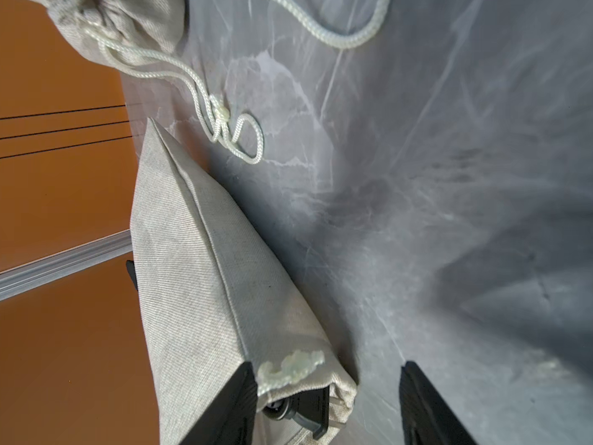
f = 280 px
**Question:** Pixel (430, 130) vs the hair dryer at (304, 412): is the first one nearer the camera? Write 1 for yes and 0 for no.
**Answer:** 1

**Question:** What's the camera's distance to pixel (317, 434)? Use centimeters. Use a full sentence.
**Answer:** Relative to the camera, pixel (317, 434) sits at a depth of 17.4 centimeters.

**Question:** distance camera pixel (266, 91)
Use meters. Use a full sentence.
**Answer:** From the viewpoint of this photo, pixel (266, 91) is 0.146 meters away.

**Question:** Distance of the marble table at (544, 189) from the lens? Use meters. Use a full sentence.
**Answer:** The range from the camera to the marble table at (544, 189) is 0.062 meters.

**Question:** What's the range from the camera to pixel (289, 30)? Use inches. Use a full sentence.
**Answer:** From the lens, pixel (289, 30) is about 4.6 inches away.

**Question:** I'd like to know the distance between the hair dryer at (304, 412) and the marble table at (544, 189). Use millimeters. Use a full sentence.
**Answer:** As the crow flies, the hair dryer at (304, 412) to the marble table at (544, 189) is 164 millimeters.

